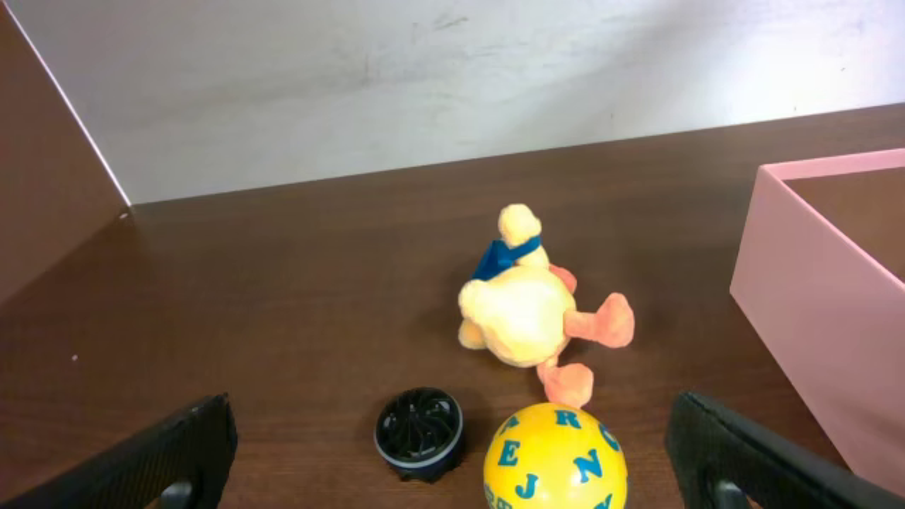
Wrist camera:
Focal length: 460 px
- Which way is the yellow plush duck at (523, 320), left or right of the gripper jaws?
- Right
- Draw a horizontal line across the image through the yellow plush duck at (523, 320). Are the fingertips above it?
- No
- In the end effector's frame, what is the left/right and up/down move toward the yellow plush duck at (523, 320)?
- 4.3 centimeters right, then 8.9 centimeters down
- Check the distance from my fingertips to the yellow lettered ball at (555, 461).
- 13.4 centimeters
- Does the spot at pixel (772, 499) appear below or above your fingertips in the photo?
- Below
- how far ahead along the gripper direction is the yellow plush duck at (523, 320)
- 16.8 centimeters
